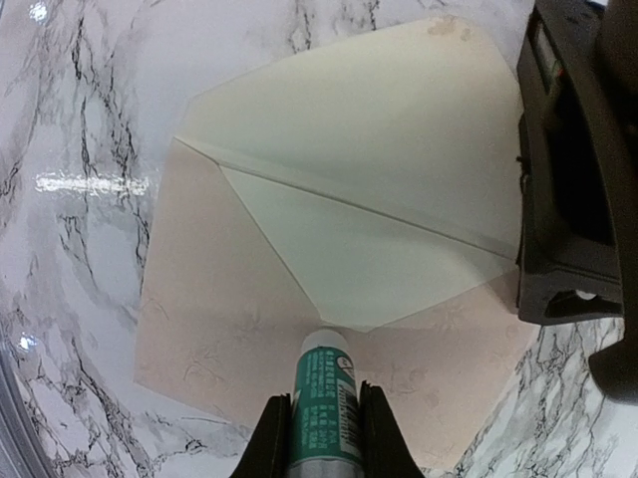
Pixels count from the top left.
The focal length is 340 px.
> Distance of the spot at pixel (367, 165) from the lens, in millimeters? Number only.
114
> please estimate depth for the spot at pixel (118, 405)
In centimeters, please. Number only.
14.2
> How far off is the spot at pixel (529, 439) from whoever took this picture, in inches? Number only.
5.3
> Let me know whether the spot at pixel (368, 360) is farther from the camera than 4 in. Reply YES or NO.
YES
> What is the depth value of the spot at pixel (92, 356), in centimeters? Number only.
13.7
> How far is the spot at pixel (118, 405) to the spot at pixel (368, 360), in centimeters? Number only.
12.8
